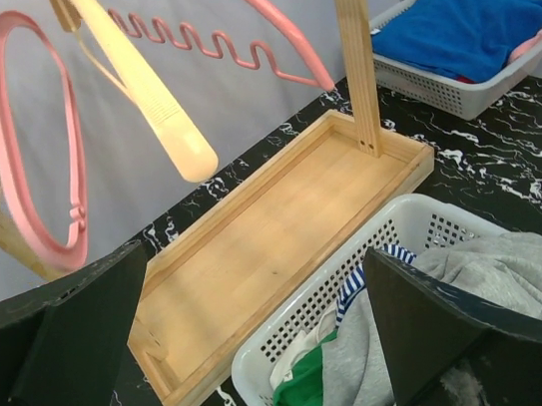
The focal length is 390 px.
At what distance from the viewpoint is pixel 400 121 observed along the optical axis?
0.794 m

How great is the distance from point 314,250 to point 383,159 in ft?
0.738

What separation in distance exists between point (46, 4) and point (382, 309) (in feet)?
1.999

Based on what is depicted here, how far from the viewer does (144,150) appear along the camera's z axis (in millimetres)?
719

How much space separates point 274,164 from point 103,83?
325 millimetres

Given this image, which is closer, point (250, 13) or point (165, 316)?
point (165, 316)

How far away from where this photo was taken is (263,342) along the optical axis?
470mm

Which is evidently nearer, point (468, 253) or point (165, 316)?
point (468, 253)

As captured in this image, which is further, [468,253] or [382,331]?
[468,253]

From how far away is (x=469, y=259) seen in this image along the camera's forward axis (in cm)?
33.1

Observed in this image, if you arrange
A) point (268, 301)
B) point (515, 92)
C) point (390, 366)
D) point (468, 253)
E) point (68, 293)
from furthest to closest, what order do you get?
point (515, 92) → point (268, 301) → point (468, 253) → point (390, 366) → point (68, 293)

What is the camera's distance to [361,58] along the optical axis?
580 mm

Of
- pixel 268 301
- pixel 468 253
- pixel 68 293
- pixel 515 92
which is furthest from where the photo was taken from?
pixel 515 92

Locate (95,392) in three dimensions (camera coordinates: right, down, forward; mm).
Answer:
(-49, 53, 105)

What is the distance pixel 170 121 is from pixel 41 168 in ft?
1.624

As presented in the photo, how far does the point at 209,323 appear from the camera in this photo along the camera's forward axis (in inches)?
23.90

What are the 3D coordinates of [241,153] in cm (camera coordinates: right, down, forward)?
(-6.7, -11.1, 86.9)

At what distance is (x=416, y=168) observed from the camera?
645mm

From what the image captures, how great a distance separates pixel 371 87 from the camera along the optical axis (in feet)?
2.015

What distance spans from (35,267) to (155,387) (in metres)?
0.235

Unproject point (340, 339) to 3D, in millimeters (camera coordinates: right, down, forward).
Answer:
(65, 127, 362)

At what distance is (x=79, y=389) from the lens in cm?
9.5

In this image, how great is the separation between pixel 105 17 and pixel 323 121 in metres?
0.581
